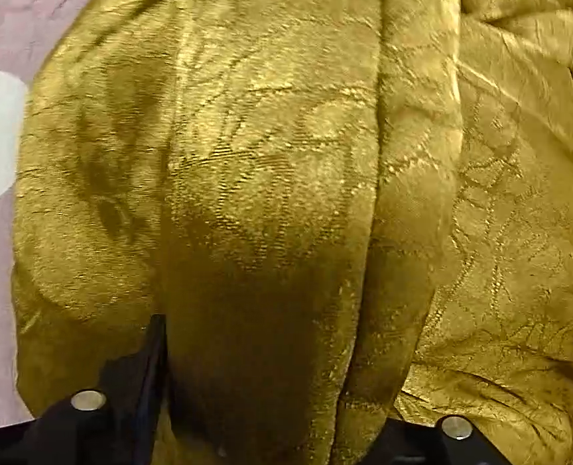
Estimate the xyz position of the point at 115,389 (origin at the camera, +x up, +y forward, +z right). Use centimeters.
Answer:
(-3.8, 8.4, -3.9)

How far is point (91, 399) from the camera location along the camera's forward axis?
7.6 cm

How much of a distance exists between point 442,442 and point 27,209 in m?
0.15

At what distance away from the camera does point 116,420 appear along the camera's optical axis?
0.244 feet

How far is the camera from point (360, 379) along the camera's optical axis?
7.6cm

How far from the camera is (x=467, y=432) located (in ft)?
0.25

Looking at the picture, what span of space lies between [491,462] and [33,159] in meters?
0.17

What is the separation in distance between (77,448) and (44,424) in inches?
0.40

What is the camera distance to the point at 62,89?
0.13 m

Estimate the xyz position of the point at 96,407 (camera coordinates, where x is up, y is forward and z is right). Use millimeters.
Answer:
(-38, 74, -39)

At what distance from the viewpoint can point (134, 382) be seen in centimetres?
8.6

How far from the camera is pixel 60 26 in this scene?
0.15 metres

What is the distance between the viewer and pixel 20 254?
0.424ft

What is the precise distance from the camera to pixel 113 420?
74 millimetres

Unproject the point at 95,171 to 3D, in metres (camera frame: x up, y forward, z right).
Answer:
(0.022, 0.130, -0.066)
